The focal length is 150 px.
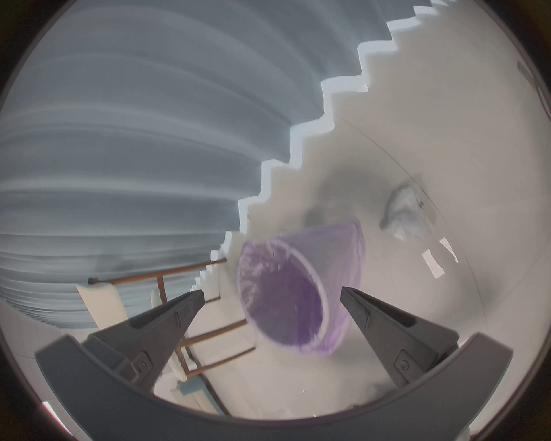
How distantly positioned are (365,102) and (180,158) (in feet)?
1.764

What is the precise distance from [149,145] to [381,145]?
59.1cm

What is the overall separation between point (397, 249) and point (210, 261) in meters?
0.853

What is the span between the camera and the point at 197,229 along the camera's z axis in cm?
55.8

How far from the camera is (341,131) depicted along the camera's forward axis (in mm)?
359

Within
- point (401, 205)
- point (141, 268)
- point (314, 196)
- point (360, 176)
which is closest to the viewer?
point (401, 205)

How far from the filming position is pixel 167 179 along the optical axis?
34.5cm

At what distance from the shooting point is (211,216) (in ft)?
1.954

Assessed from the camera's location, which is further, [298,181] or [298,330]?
[298,181]

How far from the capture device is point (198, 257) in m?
0.842

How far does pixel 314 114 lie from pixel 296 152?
0.135 m

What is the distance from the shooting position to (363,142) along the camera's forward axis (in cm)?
32.2

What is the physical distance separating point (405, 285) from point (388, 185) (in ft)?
0.798

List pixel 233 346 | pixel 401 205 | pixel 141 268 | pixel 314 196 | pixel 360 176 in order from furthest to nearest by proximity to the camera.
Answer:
pixel 233 346, pixel 141 268, pixel 314 196, pixel 360 176, pixel 401 205

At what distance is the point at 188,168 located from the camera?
37.8 cm

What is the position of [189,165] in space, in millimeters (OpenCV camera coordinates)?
(-246, -160, 380)

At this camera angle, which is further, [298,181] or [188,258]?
[188,258]

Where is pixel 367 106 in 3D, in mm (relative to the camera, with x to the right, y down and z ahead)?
(250, -309, 296)

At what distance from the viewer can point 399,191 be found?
276 millimetres

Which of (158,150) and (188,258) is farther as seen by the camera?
(188,258)

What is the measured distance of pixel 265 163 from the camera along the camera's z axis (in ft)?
1.897

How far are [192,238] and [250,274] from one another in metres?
0.523

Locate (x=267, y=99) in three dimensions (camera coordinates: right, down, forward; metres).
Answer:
(-0.020, -0.330, 0.336)
